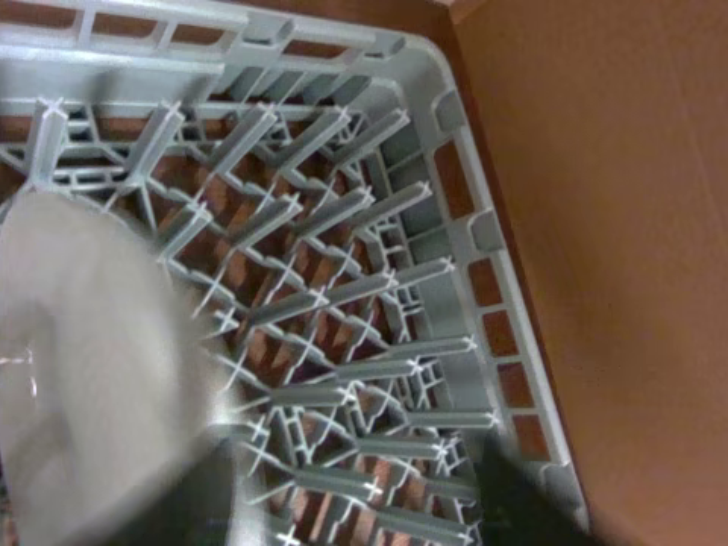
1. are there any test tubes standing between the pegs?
no, there aren't any test tubes between the pegs.
2. Please tell me whether point (686, 55) or point (496, 507) is farther from the camera. Reply in plain English.
Point (686, 55) is farther.
3. Can you tell if point (716, 278) is closer to the camera than point (530, 178)? Answer yes or no.
Yes.
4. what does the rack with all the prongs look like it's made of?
grey plastic
5. In this image, is point (483, 258) over 50 cm away from the camera? Answer yes or no.
No.
6. farther from camera: point (475, 55) or the dishwasher rack located at (320, 31)? Reply in plain English.
The farther one is point (475, 55).
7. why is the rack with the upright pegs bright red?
it's grey, not red
